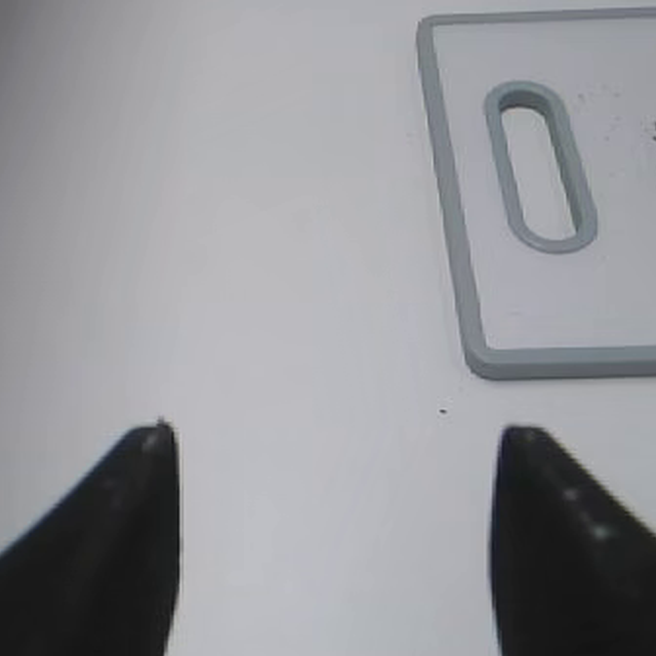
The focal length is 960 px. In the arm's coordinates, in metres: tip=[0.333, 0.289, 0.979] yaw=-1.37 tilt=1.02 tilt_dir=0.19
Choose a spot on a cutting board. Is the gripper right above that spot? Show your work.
Cutting board: pixel (627, 360)
Where the gripper would land: below the image
Offset right in the image ~ 0.125 m
Offset up in the image ~ 0.155 m
Image right, in the arm's axes = (cos(yaw), sin(yaw)) = (cos(-1.37), sin(-1.37)) = (0.199, -0.980)
Image up, in the arm's axes = (-sin(yaw), cos(yaw)) = (0.980, 0.199)
Move = offset right * image right + offset up * image up = 0.125 * (0.199, -0.980) + 0.155 * (0.980, 0.199) = (0.177, -0.092) m
New position = tip + move = (0.333, 0.289) + (0.177, -0.092) = (0.510, 0.197) m
Distance to move = sqrt(0.177**2 + (-0.092)**2) = 0.199 m
Lined up (within 0.02 m)? 0.199 >= 0.02, so no
